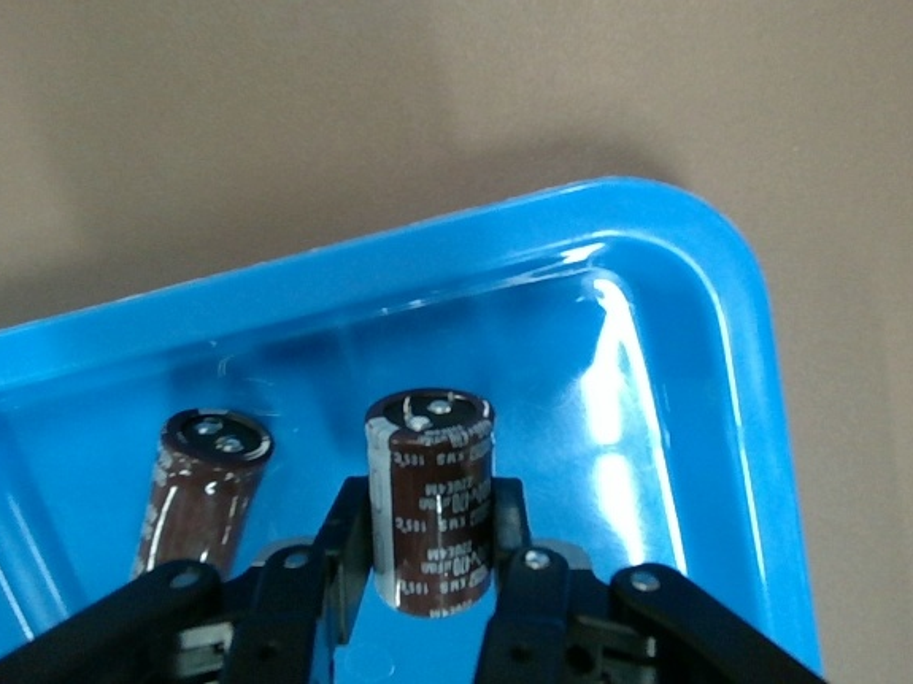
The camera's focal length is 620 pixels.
Q: Which direction, right or left, would a robot push the electrolytic capacitor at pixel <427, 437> to get it to the blue tray at pixel <597, 307>?
A: right
Q: If the blue tray at pixel <597, 307> were slid to the electrolytic capacitor, which way would it move in the image, down or up?
A: down
Q: Is the electrolytic capacitor narrow enough to go between the gripper's fingers at their full opening of 0.01 m?
A: Nope.
